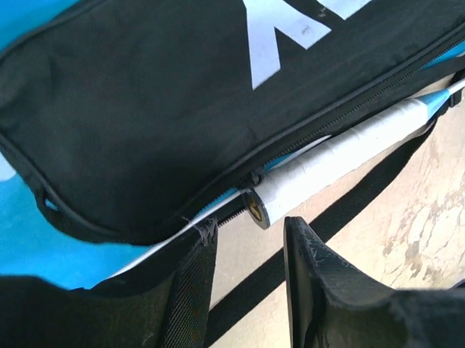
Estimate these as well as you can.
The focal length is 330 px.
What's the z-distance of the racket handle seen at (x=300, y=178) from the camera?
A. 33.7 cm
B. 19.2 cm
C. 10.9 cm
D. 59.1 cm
B.

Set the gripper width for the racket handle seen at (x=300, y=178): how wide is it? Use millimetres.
24 mm.

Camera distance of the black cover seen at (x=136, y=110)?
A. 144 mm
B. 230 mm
A.

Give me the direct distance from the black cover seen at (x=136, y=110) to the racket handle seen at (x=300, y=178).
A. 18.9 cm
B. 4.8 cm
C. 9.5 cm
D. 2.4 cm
C.

